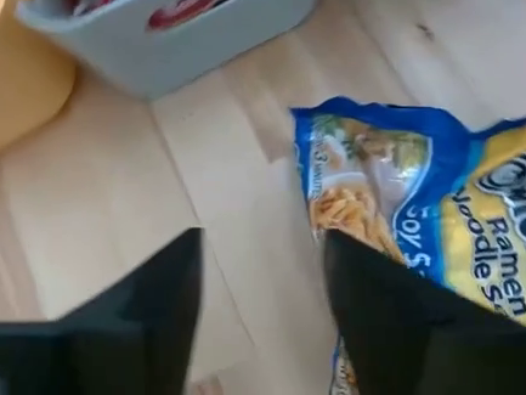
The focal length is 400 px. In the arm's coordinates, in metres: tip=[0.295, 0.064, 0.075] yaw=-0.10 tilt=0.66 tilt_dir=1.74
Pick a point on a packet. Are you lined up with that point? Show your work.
Packet: pixel (445, 193)
Going straight down, the gripper lands at: (285, 265)
Offset right in the picture ≈ 0.068 m
Offset up in the picture ≈ 0.028 m
Picture right, in the arm's axes = (cos(yaw), sin(yaw)) = (cos(-0.10), sin(-0.10)) = (0.995, -0.100)
Picture up, in the arm's axes = (-sin(yaw), cos(yaw)) = (0.100, 0.995)
Move = offset right × picture right + offset up × picture up = 0.068 × (0.995, -0.100) + 0.028 × (0.100, 0.995) = (0.070, 0.021) m
Goal = tip + move = (0.295, 0.064) + (0.070, 0.021) = (0.365, 0.085) m
Distance to move = √(0.070² + 0.021²) = 0.073 m
Lined up (within 0.02 m)? 0.073 ≥ 0.02, so no
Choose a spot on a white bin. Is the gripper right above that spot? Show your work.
White bin: pixel (151, 61)
Going straight down, the gripper lands at: (285, 265)
Offset right in the picture ≈ -0.056 m
Offset up in the picture ≈ 0.089 m
Picture right, in the arm's axes = (cos(yaw), sin(yaw)) = (cos(-0.10), sin(-0.10)) = (0.995, -0.100)
Picture up, in the arm's axes = (-sin(yaw), cos(yaw)) = (0.100, 0.995)
Move = offset right × picture right + offset up × picture up = -0.056 × (0.995, -0.100) + 0.089 × (0.100, 0.995) = (-0.047, 0.094) m
Goal = tip + move = (0.295, 0.064) + (-0.047, 0.094) = (0.248, 0.158) m
Distance to move = √((-0.047)² + 0.094²) = 0.105 m
Lined up (within 0.02 m)? 0.105 ≥ 0.02, so no
